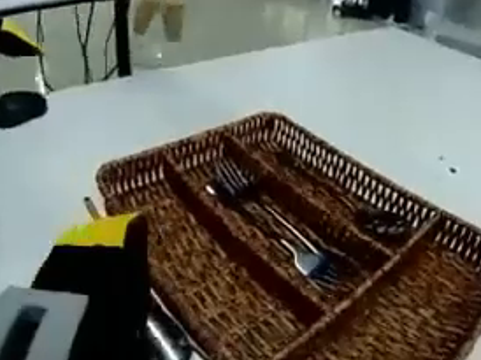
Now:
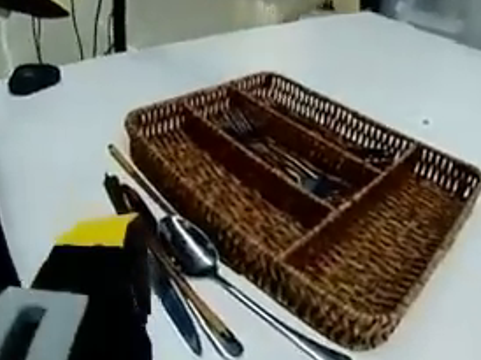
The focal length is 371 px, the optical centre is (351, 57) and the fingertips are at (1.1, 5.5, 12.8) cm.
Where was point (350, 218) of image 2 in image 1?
[350, 314]
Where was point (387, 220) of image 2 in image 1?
[397, 308]
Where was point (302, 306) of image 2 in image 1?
out of view
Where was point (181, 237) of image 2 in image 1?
[148, 327]
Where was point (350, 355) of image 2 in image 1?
out of view
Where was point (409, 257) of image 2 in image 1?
[420, 356]
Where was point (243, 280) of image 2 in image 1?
out of view
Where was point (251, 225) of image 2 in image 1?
[234, 313]
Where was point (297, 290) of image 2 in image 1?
out of view
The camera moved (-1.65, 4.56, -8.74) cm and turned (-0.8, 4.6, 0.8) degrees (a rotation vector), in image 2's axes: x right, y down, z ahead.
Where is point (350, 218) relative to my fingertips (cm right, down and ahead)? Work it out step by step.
Match in image 1: (350, 314)
Lens distortion: too large to triangulate
Depth by eye ≈ 33.2 cm
Right of the camera ≈ -0.1 cm
Down from the camera ≈ 15.4 cm
Offset = (right, down, depth) - fingertips = (-0.1, 15.4, 33.2) - (1.1, 5.5, 12.8) = (-1.2, 9.9, 20.4) cm
Would closing now pinch that exact spot? no
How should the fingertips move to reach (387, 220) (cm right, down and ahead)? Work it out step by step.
Match in image 1: (397, 308)
Lens distortion: too large to triangulate
Depth by eye ≈ 36.6 cm
Right of the camera ≈ 3.8 cm
Down from the camera ≈ 17.3 cm
Offset = (right, down, depth) - fingertips = (3.8, 17.3, 36.6) - (1.1, 5.5, 12.8) = (2.7, 11.8, 23.8) cm
Would closing now pinch that exact spot? no
